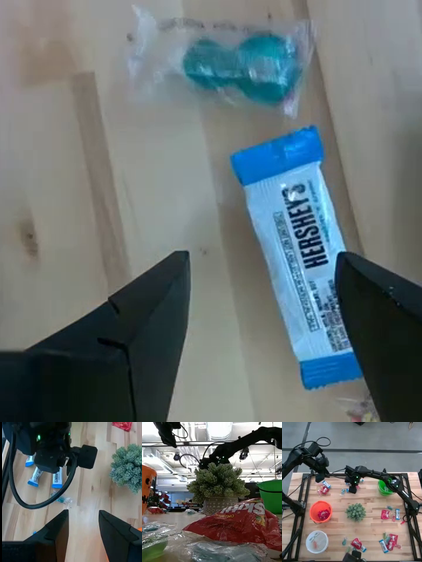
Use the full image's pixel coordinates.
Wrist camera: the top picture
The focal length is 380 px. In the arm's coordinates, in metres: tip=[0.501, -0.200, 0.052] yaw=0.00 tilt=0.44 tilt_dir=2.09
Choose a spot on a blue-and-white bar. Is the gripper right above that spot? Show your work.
Blue-and-white bar: at (297, 254)
Where the gripper would land: (285, 260)
Gap right in the picture ≈ 0.004 m
Gap up in the picture ≈ 0.002 m
Picture right, in the arm's axes = (cos(yaw), sin(yaw)) = (cos(0.00), sin(0.00)) = (1.000, 0.000)
Picture up, in the arm's axes = (-sin(yaw), cos(yaw)) = (0.000, 1.000)
Move = gap right · picture right + gap up · picture up = 0.004 · (1.000, 0.000) + 0.002 · (0.000, 1.000) = (0.004, 0.002) m
Goal = tip + move = (0.501, -0.200) + (0.004, 0.002) = (0.505, -0.198) m
Distance to move = √(0.004² + 0.002²) = 0.004 m
Lined up (within 0.02 m)? 0.004 < 0.02, so yes
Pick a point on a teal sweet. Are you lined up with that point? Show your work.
Teal sweet: at (238, 67)
Where the gripper would land: (285, 260)
Gap right in the picture ≈ -0.018 m
Gap up in the picture ≈ 0.073 m
Picture right, in the arm's axes = (cos(yaw), sin(yaw)) = (cos(0.00), sin(0.00)) = (1.000, 0.000)
Picture up, in the arm's axes = (-sin(yaw), cos(yaw)) = (0.000, 1.000)
Move = gap right · picture right + gap up · picture up = -0.018 · (1.000, 0.000) + 0.073 · (0.000, 1.000) = (-0.018, 0.073) m
Goal = tip + move = (0.501, -0.200) + (-0.018, 0.073) = (0.483, -0.127) m
Distance to move = √((-0.018)² + 0.073²) = 0.075 m
Lined up (within 0.02 m)? 0.075 ≥ 0.02, so no
